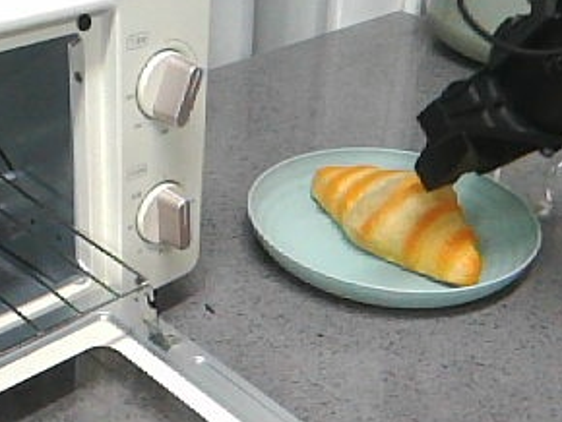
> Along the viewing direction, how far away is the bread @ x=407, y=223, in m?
The bread @ x=407, y=223 sits about 0.623 m away.
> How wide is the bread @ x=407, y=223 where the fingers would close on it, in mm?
Just about 62 mm.
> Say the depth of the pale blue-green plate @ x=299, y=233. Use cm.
That's 66.0 cm.
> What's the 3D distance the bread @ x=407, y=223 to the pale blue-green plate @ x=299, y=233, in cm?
My estimate is 7.8 cm.
